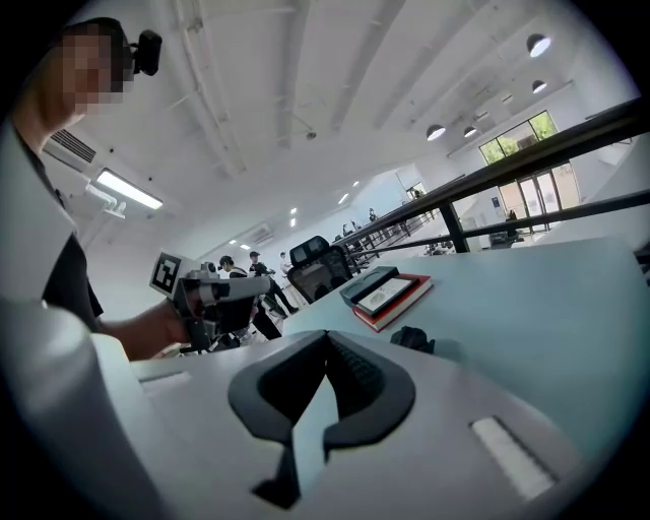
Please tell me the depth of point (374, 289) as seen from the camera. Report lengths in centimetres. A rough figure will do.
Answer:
57
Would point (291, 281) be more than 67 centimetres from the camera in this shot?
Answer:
Yep.
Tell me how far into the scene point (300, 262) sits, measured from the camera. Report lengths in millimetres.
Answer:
1256
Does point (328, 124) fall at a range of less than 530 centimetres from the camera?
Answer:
Yep.
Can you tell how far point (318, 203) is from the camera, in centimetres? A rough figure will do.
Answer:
466
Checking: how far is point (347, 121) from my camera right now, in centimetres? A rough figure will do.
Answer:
305
